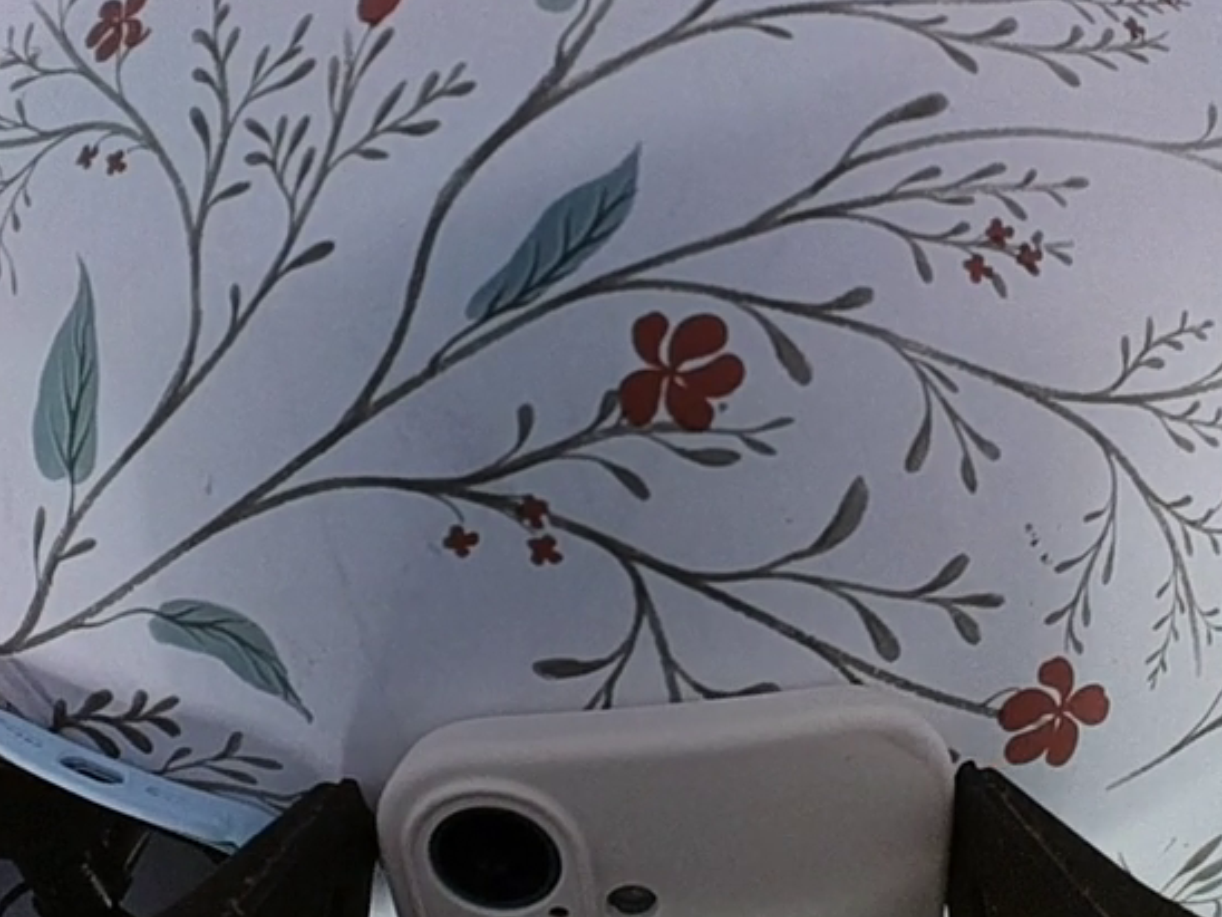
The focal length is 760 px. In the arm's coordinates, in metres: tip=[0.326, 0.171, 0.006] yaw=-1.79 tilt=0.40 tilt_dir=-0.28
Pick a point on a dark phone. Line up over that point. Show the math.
Dark phone: pixel (63, 875)
Going straight down, the gripper lands at: (653, 827)
Gap right in the picture ≈ -0.097 m
Gap up in the picture ≈ -0.016 m
Picture right, in the arm's axes = (cos(yaw), sin(yaw)) = (cos(-1.79), sin(-1.79)) = (-0.217, -0.976)
Picture up, in the arm's axes = (-sin(yaw), cos(yaw)) = (0.976, -0.217)
Move = gap right × picture right + gap up × picture up = -0.097 × (-0.217, -0.976) + (-0.016) × (0.976, -0.217) = (0.005, 0.098) m
Target = tip + move = (0.326, 0.171) + (0.005, 0.098) = (0.331, 0.269) m
Distance to move = √(0.005² + 0.098²) = 0.098 m
Lined up to begin with (within 0.02 m)? 0.098 ≥ 0.02, so no
